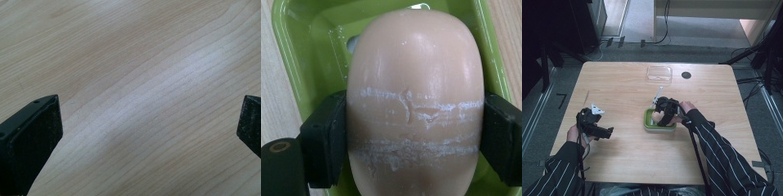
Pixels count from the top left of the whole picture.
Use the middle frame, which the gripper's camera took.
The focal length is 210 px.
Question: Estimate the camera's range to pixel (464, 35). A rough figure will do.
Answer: 8 centimeters

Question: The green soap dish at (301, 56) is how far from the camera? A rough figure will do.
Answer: 10 centimeters

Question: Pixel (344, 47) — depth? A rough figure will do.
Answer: 12 centimeters

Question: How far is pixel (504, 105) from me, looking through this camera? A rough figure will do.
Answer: 8 centimeters

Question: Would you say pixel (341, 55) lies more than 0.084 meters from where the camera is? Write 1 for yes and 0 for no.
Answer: 1

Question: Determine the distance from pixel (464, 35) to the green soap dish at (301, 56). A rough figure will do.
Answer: 7 centimeters

